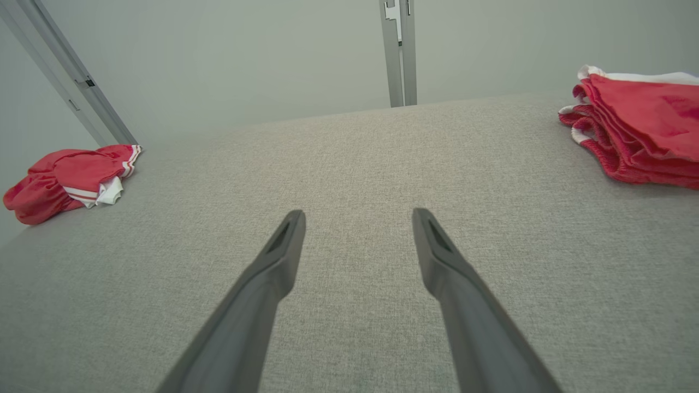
Q: How far is the surface at 551,325 from me, looking through this camera? Report lengths in cm. Number only.
A: 16.5
Q: At what distance from the camera does the surface at 355,179 appear? Report lengths in cm. Number only.
A: 30.3
Q: Give the 3D distance separating the surface at 613,283 and the surface at 517,273. Report lengths in cm. Number only.
A: 5.9
Q: Which is closer to where the photo was taken from, the surface at 613,283 or the surface at 436,107?
A: surface at 613,283
Q: What distance is there between the surface at 351,356 and the surface at 551,325? Report lengths in cm. Number only.
A: 12.8
Q: Compare the depth of the surface at 241,117 and the surface at 351,356. Which is farther?
A: surface at 241,117
